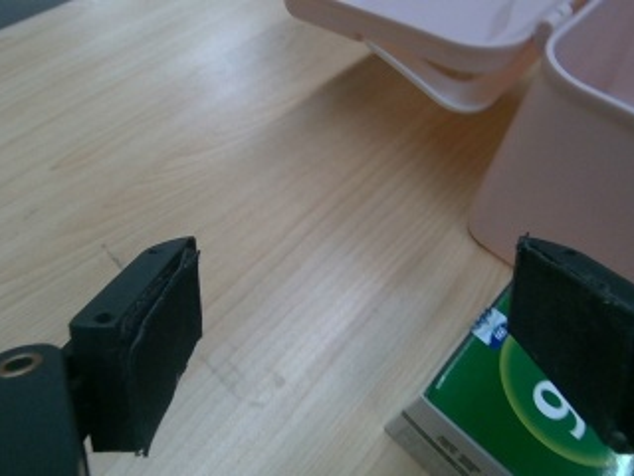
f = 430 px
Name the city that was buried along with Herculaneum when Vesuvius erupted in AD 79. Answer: The city was Pompeii.
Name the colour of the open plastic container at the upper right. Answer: Pale pink
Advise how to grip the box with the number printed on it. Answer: Gently by its opposite sides, without crushing it
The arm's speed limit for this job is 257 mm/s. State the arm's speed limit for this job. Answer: 257 mm/s
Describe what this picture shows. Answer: Two black gripper fingers reach over a light wood-grain surface with a green box and an open pale pink plastic container on the right.
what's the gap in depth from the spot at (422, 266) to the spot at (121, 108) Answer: 65 mm
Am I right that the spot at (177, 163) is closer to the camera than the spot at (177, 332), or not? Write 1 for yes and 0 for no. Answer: 0
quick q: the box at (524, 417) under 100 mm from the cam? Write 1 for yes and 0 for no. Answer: 0
